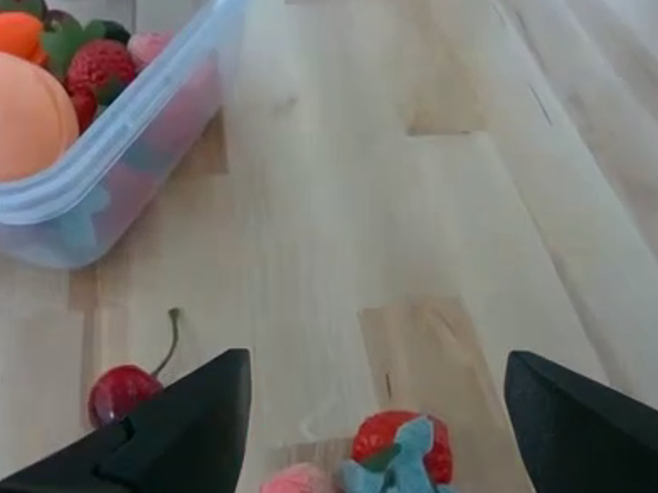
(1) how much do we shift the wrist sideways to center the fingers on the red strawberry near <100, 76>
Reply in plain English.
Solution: Close to 12 centimeters left.
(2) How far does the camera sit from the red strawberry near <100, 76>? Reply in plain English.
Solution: Maybe 26 centimeters.
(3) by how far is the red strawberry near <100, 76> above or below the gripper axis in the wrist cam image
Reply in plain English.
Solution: Looks like 6 centimeters up.
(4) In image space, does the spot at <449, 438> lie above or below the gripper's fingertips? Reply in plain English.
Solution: The spot at <449, 438> appears below the gripper's fingertips in the photo.
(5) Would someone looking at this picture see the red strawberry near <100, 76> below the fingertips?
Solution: No.
